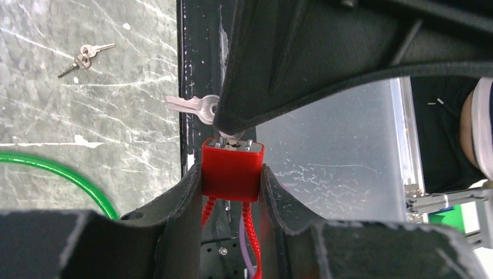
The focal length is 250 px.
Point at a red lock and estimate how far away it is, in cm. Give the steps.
Position in the image: (231, 156)
Edge pixels: (228, 199), (233, 138)
Apparent size = sqrt((233 - 228)**2 + (199 - 138)**2) = 61 px
Real size ~ 3.3 cm
Depth = focal length * real size / apparent size = 250 * 3.3 / 61 = 13.5 cm
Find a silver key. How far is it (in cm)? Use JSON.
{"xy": [200, 107], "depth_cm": 14.8}
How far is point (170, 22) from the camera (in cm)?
39.4
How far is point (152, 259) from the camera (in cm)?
5.5
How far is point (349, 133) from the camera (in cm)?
52.8
